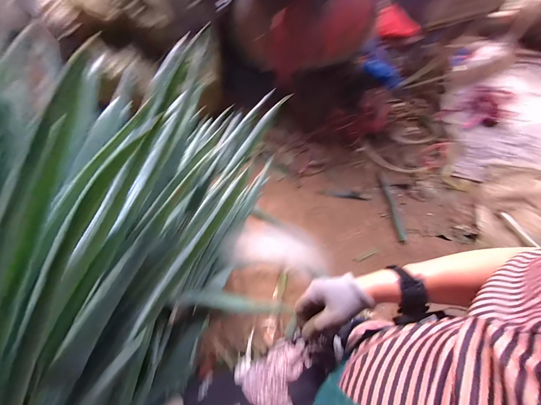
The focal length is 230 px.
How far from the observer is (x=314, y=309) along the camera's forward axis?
14.59 inches

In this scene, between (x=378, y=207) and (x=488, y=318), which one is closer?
(x=488, y=318)

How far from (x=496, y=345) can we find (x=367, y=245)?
26.94 inches

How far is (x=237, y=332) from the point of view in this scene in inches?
28.95

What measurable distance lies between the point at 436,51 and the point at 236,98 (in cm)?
101.2

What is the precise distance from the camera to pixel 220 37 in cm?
107.0

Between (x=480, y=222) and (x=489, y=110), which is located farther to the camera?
(x=489, y=110)

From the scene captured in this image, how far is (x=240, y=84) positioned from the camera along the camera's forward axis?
3.955ft

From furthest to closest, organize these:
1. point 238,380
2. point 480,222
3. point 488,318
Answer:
1. point 480,222
2. point 238,380
3. point 488,318

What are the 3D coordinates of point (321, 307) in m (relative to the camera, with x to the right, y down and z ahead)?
(0.082, 0.170, 0.370)

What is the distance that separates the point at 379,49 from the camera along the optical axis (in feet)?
3.737

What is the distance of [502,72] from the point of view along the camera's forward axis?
1.145 metres

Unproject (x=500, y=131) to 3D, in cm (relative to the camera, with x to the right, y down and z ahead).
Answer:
(100.6, -31.1, 100.7)

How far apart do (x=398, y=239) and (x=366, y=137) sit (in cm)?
47.8

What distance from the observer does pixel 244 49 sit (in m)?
1.098

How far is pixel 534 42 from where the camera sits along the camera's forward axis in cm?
120.1

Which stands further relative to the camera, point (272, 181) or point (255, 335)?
point (272, 181)

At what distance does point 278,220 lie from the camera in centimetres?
87.4

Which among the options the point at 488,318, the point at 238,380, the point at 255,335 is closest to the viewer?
the point at 488,318

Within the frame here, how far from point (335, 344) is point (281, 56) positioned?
1.164 metres

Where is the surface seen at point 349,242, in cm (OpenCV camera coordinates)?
(29.0, 14.7, 84.0)

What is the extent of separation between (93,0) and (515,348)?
1389mm

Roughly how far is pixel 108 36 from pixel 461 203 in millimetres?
1471
